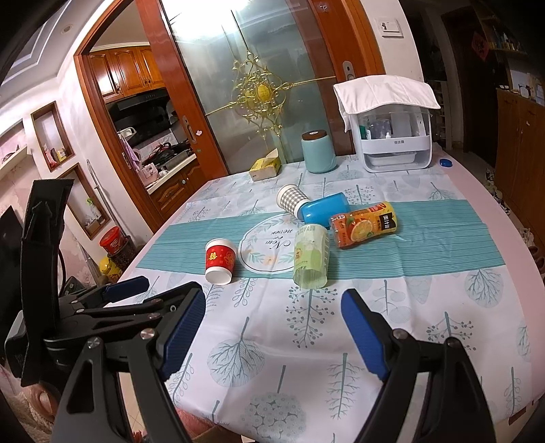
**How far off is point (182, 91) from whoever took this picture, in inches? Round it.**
approximately 29 inches

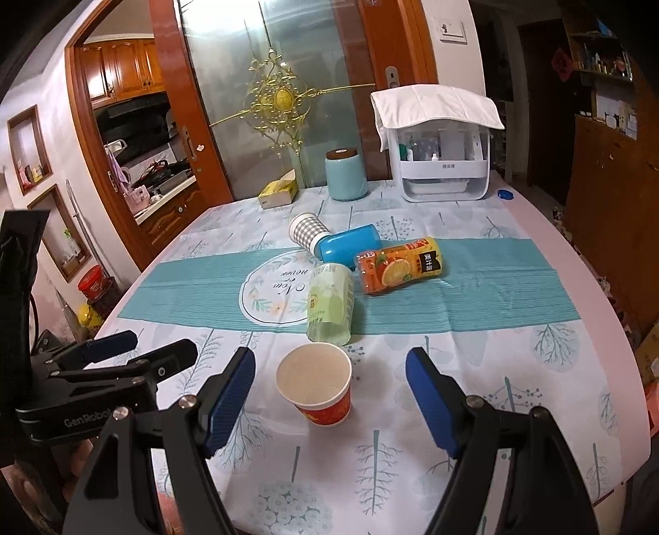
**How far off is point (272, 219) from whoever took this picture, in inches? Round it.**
approximately 26 inches

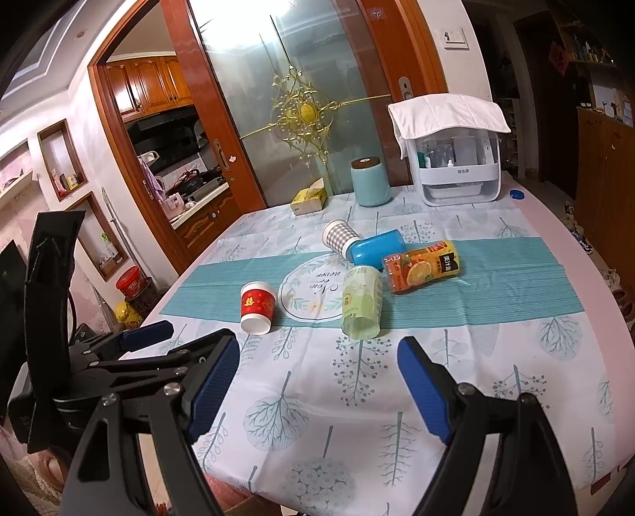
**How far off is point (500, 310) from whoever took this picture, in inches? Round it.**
approximately 12 inches

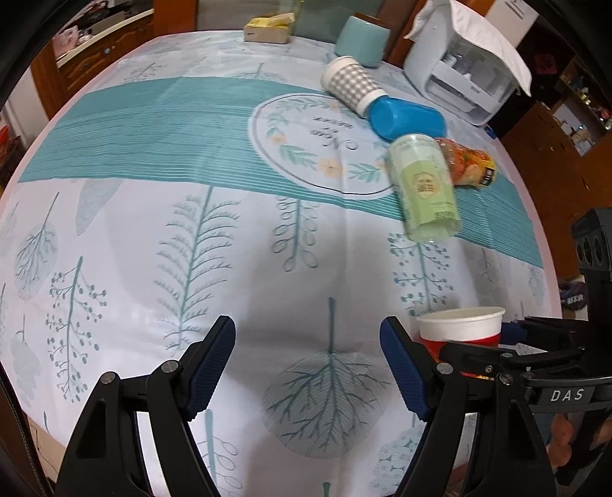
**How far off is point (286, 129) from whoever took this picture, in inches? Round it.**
approximately 10 inches

